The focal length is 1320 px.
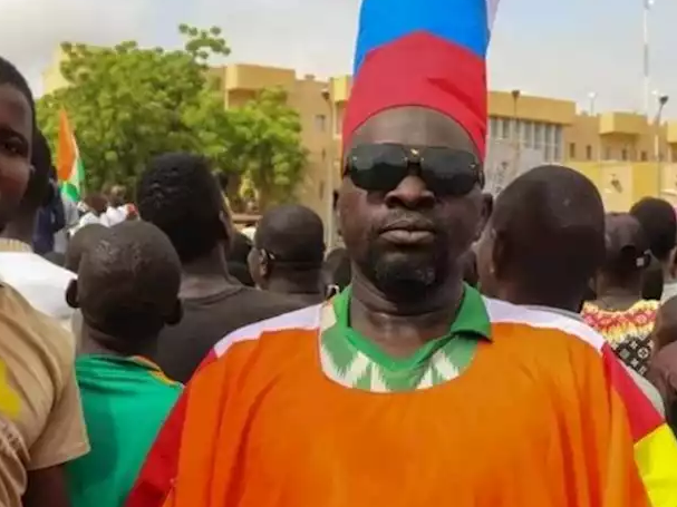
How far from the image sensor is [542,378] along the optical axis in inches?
89.9

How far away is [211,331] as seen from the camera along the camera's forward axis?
415cm

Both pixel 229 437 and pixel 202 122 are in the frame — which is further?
pixel 202 122

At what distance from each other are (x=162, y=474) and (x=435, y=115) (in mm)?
815

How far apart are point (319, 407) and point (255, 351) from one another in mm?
193

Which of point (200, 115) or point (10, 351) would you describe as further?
point (200, 115)

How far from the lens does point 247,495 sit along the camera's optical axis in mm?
2275

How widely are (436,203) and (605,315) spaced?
252cm

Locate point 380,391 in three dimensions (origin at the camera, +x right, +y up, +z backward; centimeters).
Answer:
(7, -24, -230)

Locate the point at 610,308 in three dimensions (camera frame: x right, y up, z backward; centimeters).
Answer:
(101, -20, -485)

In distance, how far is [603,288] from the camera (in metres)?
4.96

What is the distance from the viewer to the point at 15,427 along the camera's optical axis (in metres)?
2.46

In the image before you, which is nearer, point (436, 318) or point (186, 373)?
point (436, 318)

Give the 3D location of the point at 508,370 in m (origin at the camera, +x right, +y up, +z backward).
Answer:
(0.30, -0.21, -2.30)

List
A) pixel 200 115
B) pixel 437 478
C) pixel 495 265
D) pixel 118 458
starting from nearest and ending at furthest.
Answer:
pixel 437 478 < pixel 118 458 < pixel 495 265 < pixel 200 115

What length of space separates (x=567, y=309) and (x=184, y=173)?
4.81 feet

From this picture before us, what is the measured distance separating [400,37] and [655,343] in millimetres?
2185

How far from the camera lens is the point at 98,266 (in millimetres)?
3230

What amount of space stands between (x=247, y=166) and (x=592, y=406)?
32381 mm

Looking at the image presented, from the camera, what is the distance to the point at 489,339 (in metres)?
2.37

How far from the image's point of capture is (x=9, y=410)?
8.09ft

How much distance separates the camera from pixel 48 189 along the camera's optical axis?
3845mm

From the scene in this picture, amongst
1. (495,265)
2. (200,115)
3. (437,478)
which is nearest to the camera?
(437,478)
